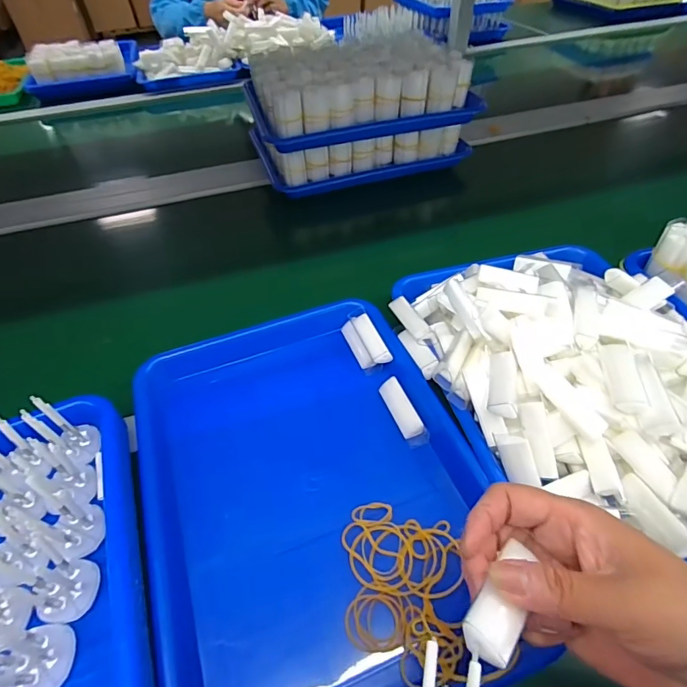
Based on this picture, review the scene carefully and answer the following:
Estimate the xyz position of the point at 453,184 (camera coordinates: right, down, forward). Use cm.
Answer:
(18.4, -27.0, 73.2)

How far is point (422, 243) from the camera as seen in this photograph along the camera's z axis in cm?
77.1

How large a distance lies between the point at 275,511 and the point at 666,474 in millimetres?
294

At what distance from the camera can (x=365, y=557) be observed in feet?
1.033

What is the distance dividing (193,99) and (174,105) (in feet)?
0.161

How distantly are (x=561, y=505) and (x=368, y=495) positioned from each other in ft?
0.576

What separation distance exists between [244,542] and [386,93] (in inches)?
23.00

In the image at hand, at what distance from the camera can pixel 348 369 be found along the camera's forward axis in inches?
17.07

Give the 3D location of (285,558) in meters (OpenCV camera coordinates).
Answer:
(-0.046, 0.167, 0.335)

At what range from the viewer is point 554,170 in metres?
0.865

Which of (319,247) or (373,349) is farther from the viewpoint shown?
(319,247)

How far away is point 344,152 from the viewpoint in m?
0.638

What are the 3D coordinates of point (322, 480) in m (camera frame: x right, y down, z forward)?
(-0.019, 0.119, 0.373)

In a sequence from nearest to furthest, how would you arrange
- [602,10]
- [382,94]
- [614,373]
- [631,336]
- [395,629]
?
1. [395,629]
2. [614,373]
3. [631,336]
4. [382,94]
5. [602,10]

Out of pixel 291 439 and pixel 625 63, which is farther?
pixel 625 63

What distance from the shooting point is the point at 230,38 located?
0.998 meters

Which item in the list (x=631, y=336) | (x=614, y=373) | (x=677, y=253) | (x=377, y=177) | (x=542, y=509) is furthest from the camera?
(x=377, y=177)

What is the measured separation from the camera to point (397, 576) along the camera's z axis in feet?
1.003

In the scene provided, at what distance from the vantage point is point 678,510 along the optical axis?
0.300 metres

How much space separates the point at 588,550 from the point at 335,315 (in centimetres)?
30.1

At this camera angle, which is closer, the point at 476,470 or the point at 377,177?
the point at 476,470

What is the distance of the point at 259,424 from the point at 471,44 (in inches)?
47.02

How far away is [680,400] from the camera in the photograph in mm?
324
